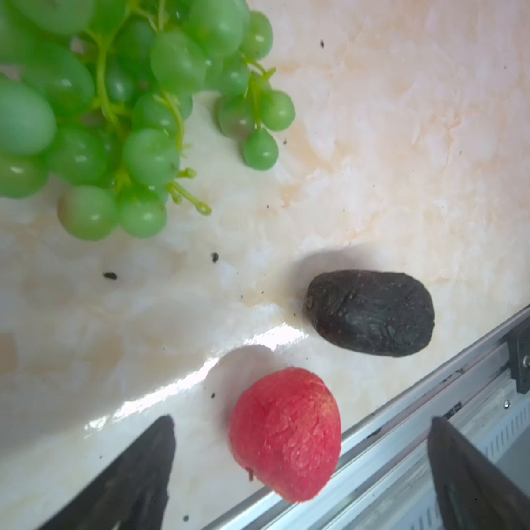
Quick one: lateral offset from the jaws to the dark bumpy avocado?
From here, 4.0 centimetres right.
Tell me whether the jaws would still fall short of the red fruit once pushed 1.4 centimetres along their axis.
Yep
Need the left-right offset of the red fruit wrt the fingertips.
Maybe 0.6 centimetres left.
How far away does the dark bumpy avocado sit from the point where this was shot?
About 16.4 centimetres from the camera.
